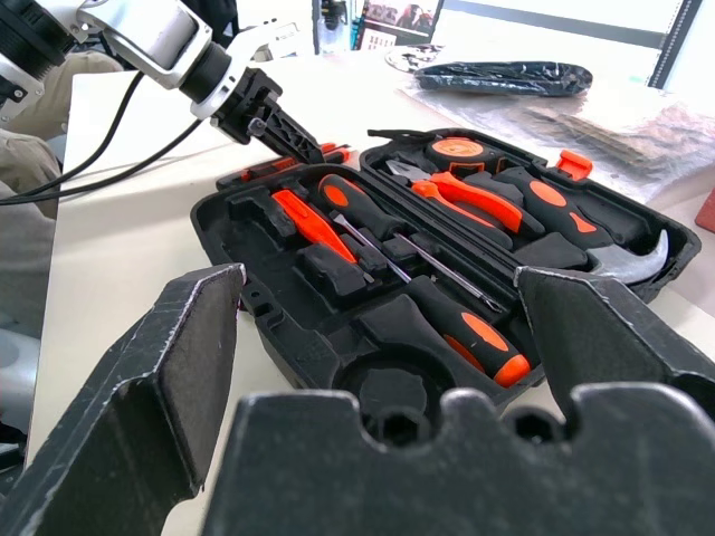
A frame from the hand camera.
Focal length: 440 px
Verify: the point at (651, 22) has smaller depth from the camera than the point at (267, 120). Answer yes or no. no
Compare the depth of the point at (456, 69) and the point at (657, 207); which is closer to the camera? In this photo, of the point at (456, 69) and the point at (657, 207), the one closer to the camera is the point at (657, 207).
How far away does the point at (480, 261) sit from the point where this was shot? The camera sees the point at (480, 261) at a depth of 0.277 m.
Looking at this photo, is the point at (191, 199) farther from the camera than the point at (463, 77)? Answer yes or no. no
